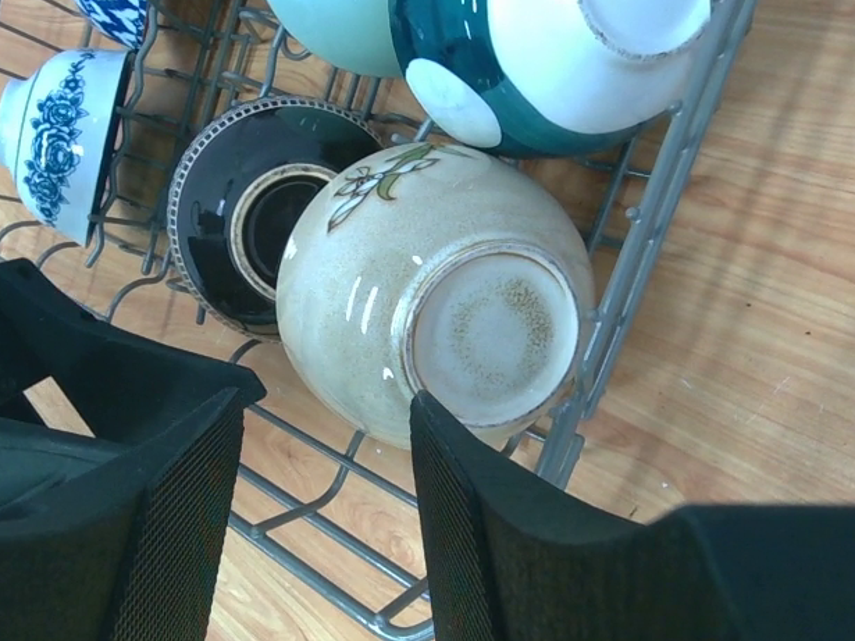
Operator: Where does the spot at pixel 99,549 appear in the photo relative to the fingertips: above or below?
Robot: below
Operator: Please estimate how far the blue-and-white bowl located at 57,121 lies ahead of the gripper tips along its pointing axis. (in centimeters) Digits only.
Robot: 19.1
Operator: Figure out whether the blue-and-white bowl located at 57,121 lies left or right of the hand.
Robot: left
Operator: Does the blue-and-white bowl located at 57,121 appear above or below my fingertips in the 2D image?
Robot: above
